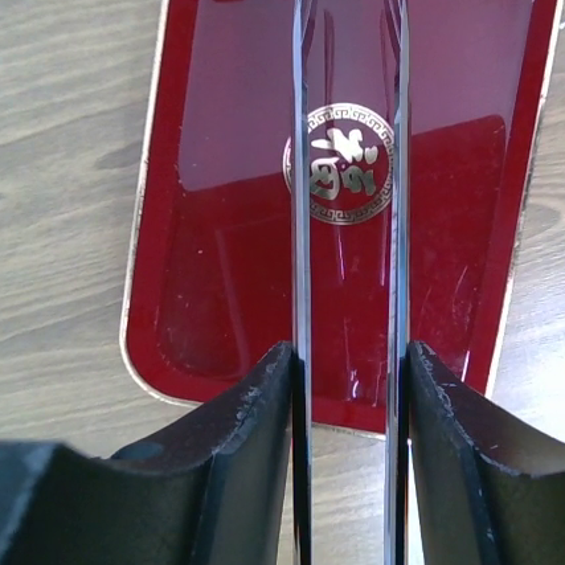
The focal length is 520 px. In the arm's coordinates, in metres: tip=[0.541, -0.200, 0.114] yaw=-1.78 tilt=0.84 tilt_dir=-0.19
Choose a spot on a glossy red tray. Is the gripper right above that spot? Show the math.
Glossy red tray: pixel (207, 310)
Where the gripper would land: (358, 322)
Error right in the image ≈ -0.072 m
Error up in the image ≈ 0.006 m
Image right, in the arm's axes = (cos(yaw), sin(yaw)) = (cos(-1.78), sin(-1.78)) = (-0.208, -0.978)
Image up, in the arm's axes = (-sin(yaw), cos(yaw)) = (0.978, -0.208)
Move = error right · image right + error up · image up = -0.072 · (-0.208, -0.978) + 0.006 · (0.978, -0.208) = (0.021, 0.069) m
Target = tip + move = (0.541, -0.200) + (0.021, 0.069) = (0.562, -0.131) m
Length of the move = √(0.021² + 0.069²) = 0.072 m
Lined up (within 0.02 m)? 0.072 ≥ 0.02, so no
